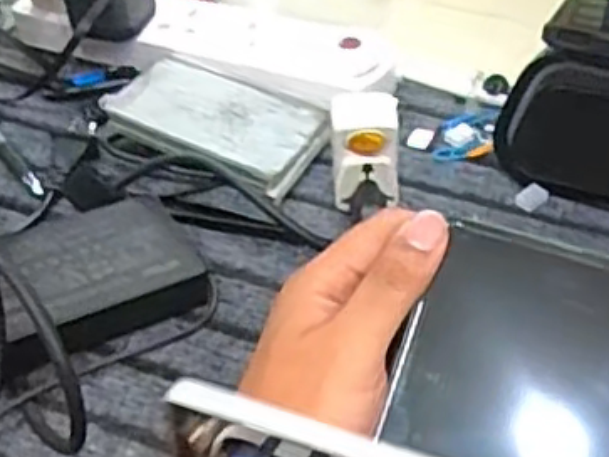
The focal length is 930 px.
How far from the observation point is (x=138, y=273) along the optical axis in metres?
0.459

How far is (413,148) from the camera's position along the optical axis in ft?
1.862

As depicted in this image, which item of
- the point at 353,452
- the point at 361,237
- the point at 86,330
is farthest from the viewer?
the point at 86,330

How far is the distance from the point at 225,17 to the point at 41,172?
0.549 ft

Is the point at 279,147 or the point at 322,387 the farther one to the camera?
the point at 279,147

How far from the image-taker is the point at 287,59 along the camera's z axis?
597 mm

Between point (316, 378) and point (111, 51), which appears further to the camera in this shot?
point (111, 51)

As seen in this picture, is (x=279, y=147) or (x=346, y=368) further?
(x=279, y=147)

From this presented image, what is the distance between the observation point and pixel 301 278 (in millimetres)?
356

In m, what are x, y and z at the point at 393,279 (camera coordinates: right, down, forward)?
(0.033, 0.019, 0.341)

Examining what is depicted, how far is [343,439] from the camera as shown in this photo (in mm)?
153

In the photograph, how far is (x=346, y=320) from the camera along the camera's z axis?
333mm

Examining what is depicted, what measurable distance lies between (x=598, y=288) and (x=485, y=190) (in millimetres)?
87

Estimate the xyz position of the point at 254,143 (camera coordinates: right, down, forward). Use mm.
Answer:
(-29, -49, 540)

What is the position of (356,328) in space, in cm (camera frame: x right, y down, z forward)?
(1.8, 3.5, 33.0)

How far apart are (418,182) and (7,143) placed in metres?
0.251

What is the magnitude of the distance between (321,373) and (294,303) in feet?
0.120

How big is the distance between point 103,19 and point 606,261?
328 mm

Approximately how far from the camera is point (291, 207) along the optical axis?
0.532 metres

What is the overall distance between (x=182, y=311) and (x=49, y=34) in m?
0.275

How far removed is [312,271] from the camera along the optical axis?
0.356m

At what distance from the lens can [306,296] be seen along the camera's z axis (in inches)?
13.75

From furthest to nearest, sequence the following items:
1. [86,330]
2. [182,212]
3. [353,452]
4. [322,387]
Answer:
1. [182,212]
2. [86,330]
3. [322,387]
4. [353,452]
